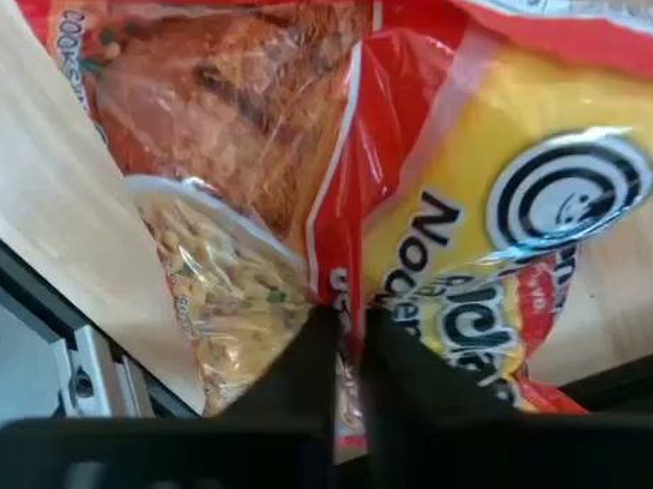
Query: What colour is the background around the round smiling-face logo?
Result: Yellow
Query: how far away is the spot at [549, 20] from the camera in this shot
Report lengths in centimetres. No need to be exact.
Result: 7 cm
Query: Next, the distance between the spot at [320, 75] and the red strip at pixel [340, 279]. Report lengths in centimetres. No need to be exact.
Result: 4 cm
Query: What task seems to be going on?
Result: Picking up packaged noodles
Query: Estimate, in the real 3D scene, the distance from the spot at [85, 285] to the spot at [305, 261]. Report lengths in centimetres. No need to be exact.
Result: 11 cm
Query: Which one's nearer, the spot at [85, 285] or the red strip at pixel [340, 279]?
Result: the red strip at pixel [340, 279]
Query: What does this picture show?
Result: Dark gripper fingers are close to shiny, colourful plastic food packaging with noodle pictures and lettering, lying on a pale wooden surface.
